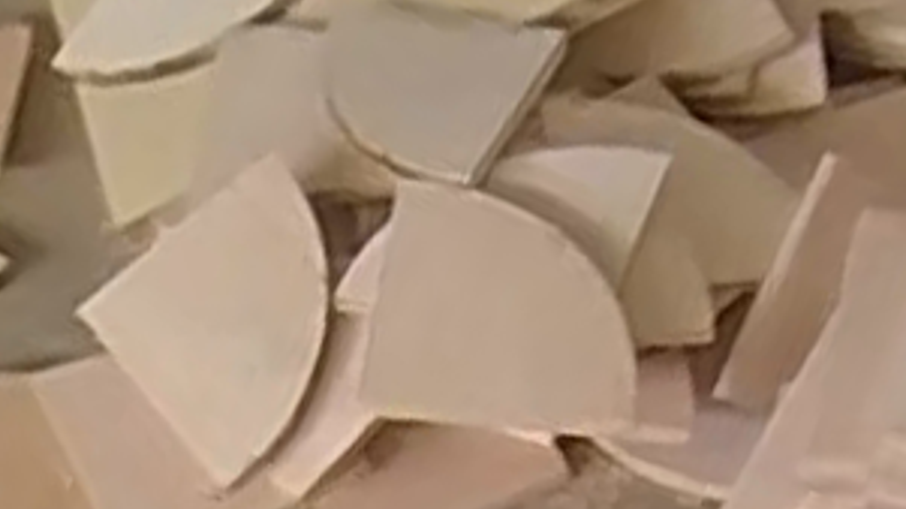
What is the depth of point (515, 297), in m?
0.74
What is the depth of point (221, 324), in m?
0.77
